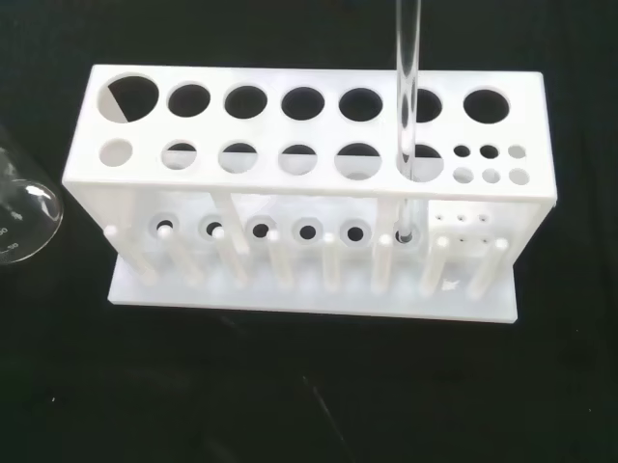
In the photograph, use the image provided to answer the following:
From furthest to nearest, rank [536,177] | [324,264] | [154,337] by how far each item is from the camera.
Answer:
[154,337] > [324,264] > [536,177]

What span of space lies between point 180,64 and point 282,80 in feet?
0.491

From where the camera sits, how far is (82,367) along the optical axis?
0.327 meters

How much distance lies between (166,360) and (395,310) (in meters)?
0.129

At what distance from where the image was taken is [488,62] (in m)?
0.402

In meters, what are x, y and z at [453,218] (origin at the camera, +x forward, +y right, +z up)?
(0.333, 0.080, 0.008)

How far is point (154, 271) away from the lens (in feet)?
1.091

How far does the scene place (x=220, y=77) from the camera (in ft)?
0.975

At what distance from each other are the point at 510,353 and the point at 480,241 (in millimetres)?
62

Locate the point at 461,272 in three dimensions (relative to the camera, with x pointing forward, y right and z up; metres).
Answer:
(0.328, 0.083, -0.022)

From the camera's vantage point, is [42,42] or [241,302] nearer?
[241,302]

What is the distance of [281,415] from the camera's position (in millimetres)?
311

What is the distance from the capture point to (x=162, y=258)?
34.3 centimetres

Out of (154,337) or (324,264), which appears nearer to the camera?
(324,264)

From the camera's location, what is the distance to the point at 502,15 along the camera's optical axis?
0.419 metres

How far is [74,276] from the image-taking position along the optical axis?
351 mm

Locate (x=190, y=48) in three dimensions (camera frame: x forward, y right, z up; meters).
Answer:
(0.421, -0.086, 0.131)

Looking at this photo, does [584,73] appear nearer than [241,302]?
No

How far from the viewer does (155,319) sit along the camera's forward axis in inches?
13.25

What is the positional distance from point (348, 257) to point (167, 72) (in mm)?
140

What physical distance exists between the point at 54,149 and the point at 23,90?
0.192 feet

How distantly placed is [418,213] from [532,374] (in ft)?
0.349

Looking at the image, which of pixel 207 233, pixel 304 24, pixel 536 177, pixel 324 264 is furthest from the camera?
pixel 304 24
